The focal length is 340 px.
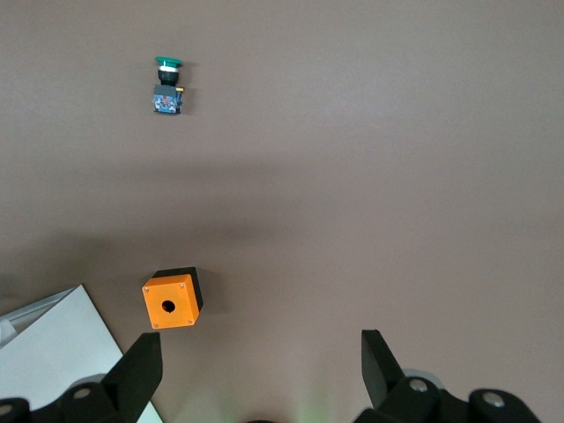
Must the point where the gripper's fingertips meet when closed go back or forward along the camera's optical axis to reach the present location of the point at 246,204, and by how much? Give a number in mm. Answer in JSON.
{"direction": "forward", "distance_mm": 408}

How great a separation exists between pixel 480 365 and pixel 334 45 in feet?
2.075

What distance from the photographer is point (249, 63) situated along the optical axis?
20.26 inches

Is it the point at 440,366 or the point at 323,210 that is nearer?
the point at 323,210

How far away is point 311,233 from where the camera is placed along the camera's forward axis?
582 millimetres

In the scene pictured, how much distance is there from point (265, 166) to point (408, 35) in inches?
11.41

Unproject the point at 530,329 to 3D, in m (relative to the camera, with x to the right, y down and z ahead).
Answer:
(0.454, 0.214, 0.620)

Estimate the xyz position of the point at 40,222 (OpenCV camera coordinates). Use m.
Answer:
(-0.423, 0.017, 0.585)

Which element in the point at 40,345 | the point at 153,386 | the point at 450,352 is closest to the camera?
the point at 153,386

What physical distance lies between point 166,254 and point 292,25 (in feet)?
1.385

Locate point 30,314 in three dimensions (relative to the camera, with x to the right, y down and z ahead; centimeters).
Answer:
(-43.4, 17.3, 57.8)

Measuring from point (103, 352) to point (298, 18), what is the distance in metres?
0.641

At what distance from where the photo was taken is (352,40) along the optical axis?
50.4 centimetres

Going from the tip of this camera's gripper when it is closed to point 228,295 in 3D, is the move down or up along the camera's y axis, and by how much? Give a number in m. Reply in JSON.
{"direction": "down", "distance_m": 0.090}

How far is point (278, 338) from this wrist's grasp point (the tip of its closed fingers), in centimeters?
50.5

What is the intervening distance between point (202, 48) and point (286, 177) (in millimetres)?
234

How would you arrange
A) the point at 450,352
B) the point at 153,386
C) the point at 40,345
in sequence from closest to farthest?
1. the point at 153,386
2. the point at 40,345
3. the point at 450,352

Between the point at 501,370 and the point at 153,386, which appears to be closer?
the point at 153,386

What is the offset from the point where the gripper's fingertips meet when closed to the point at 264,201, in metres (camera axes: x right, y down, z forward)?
(-0.021, -0.079, 0.406)

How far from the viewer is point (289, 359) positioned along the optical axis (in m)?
0.648

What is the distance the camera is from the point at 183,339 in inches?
25.23

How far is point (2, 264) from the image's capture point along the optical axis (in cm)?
60.4

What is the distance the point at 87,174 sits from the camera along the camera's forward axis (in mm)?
563

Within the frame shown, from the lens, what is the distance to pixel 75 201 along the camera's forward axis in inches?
22.63

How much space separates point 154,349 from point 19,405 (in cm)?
5.1

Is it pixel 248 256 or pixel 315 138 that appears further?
pixel 248 256

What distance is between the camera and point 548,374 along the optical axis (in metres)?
0.644
